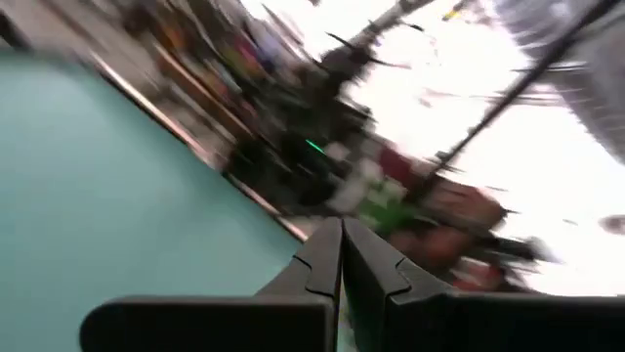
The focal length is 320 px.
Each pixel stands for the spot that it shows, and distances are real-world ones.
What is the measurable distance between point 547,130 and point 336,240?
4247 millimetres

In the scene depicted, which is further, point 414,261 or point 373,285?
point 414,261

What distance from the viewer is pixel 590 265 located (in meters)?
3.482

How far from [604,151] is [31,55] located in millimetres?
3669

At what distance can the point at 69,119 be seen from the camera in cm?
46.7

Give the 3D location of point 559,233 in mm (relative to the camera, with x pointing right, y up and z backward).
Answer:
(2775, -618, -3554)

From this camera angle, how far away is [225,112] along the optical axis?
1.685 m

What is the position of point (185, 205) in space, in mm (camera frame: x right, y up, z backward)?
(-215, -45, -525)

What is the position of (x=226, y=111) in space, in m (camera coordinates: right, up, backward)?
(-0.472, 0.356, -1.687)

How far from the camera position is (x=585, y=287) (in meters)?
3.453

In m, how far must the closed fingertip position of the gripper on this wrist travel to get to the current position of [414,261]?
3.031

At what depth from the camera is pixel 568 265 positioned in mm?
3531

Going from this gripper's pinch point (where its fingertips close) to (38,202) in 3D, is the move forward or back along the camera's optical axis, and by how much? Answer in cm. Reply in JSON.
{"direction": "forward", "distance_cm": 20.6}

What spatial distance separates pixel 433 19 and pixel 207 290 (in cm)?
396.5

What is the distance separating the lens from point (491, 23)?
10.975 feet

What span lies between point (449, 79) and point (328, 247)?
13.713 feet

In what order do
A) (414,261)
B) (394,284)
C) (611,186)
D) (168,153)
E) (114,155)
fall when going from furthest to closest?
(611,186) → (414,261) → (168,153) → (114,155) → (394,284)

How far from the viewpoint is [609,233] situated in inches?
134.74

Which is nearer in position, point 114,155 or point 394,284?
point 394,284

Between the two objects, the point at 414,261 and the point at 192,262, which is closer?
the point at 192,262

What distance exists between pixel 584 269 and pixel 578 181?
0.986 m

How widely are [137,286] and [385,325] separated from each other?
34.3 cm

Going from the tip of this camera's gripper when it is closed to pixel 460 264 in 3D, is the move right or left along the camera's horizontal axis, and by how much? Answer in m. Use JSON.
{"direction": "right", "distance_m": 1.190}

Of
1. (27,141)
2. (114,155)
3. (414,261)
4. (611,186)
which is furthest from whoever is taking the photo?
(611,186)

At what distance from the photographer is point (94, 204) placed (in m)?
0.370

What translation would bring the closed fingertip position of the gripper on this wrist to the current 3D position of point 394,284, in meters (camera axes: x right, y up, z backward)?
(0.006, -0.002, 0.047)

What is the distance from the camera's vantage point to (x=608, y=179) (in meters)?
3.279
